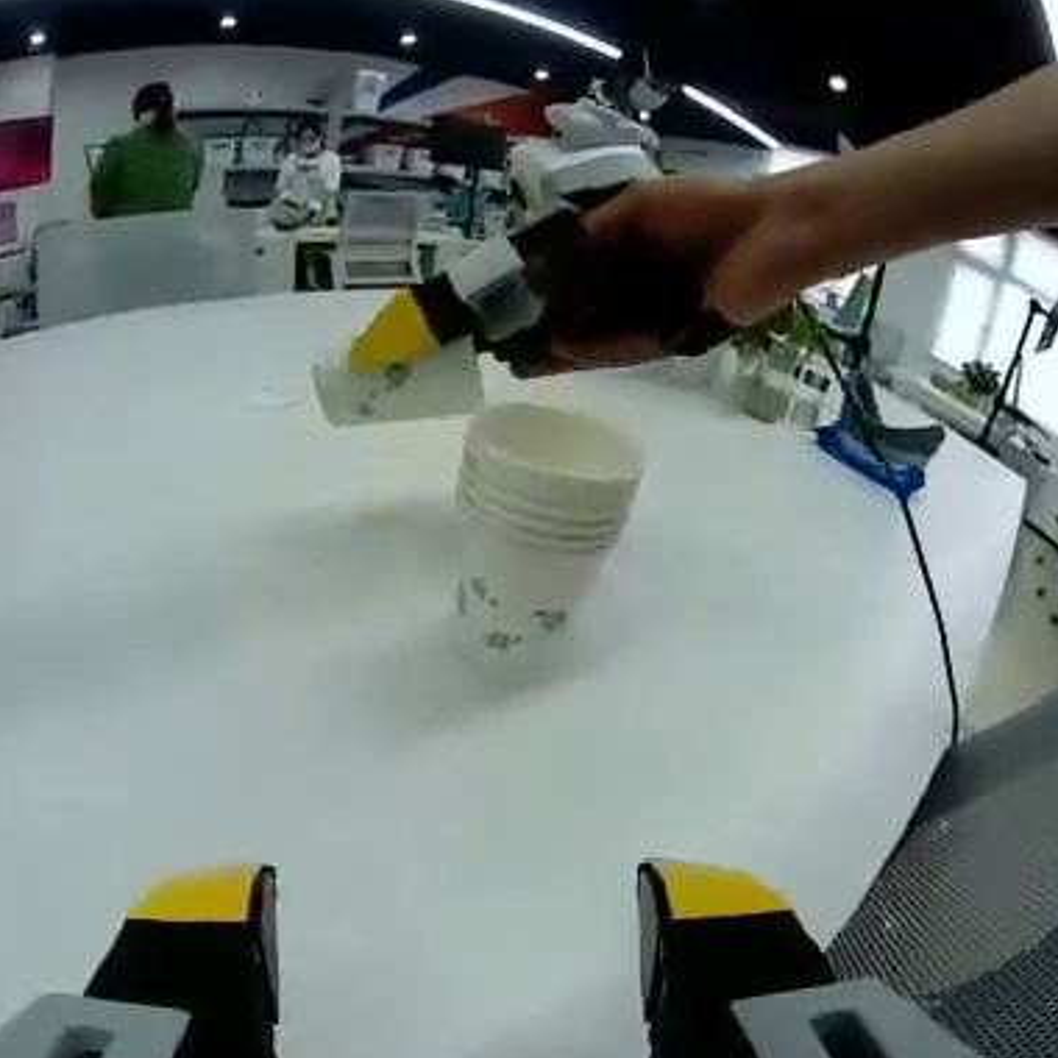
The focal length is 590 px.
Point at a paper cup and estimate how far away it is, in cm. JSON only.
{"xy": [430, 388], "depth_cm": 29.0}
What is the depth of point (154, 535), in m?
0.34
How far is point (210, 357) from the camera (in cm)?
64.2
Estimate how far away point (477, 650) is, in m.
0.28
